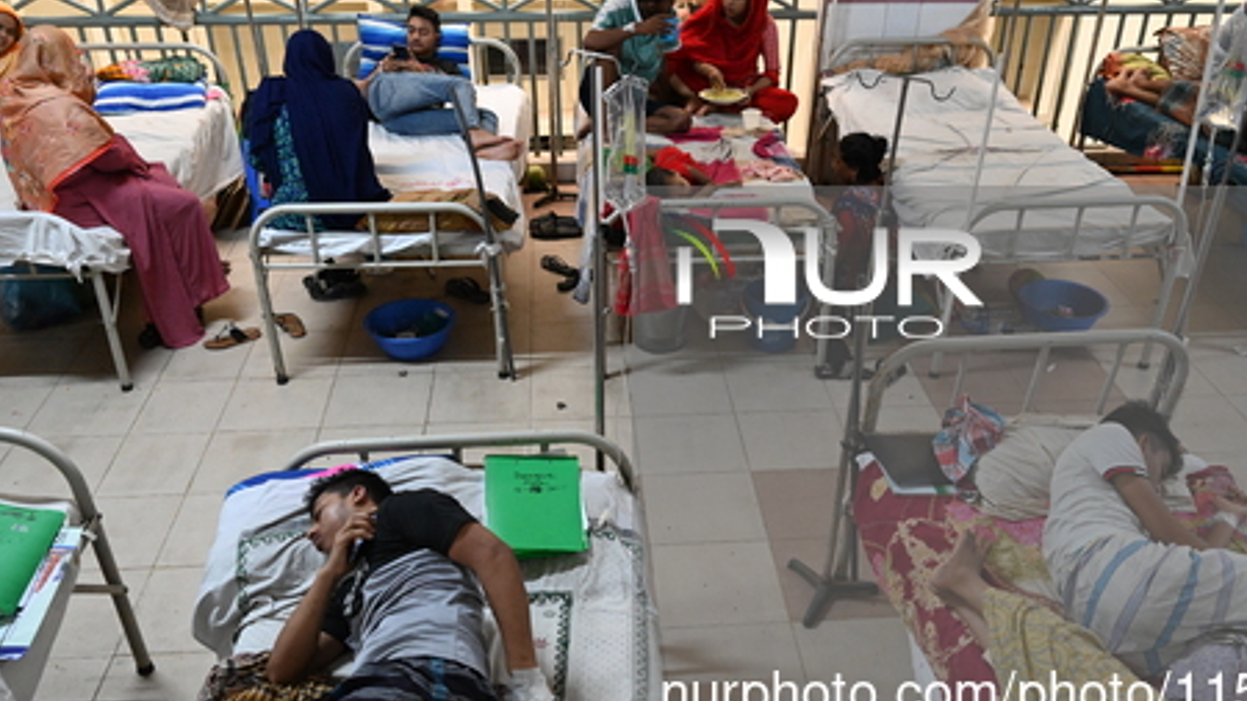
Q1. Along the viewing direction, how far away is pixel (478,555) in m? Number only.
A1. 3.92

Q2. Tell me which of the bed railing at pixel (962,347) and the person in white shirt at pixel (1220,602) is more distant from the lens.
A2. bed railing

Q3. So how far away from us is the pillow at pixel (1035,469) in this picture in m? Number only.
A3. 2.55

